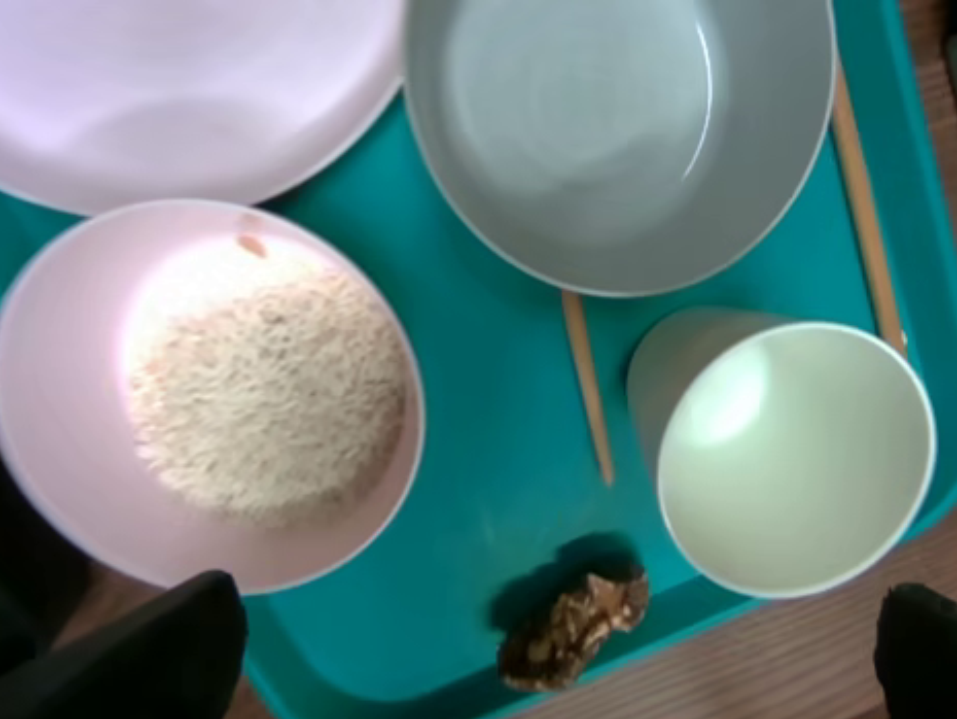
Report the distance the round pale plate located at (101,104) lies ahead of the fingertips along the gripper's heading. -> 14.9cm
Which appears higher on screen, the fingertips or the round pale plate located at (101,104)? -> the round pale plate located at (101,104)
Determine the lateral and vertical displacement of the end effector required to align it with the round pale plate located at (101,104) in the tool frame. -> 14.3cm left; 5.7cm up
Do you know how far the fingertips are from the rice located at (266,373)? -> 16.2cm
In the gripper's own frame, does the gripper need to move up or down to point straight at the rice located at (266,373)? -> down
